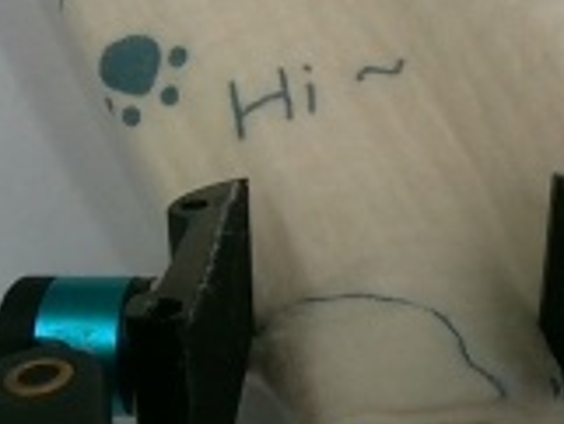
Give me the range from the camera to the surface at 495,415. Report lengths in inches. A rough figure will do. Somewhere near 4 in.
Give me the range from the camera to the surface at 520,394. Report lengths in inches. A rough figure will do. Somewhere near 4 in.
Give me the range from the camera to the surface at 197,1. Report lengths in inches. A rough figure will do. Somewhere near 5 in.
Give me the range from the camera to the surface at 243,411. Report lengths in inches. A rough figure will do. Somewhere near 4 in.
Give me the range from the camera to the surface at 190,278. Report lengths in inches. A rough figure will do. Somewhere near 3 in.
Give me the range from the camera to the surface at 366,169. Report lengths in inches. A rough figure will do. Somewhere near 4 in.
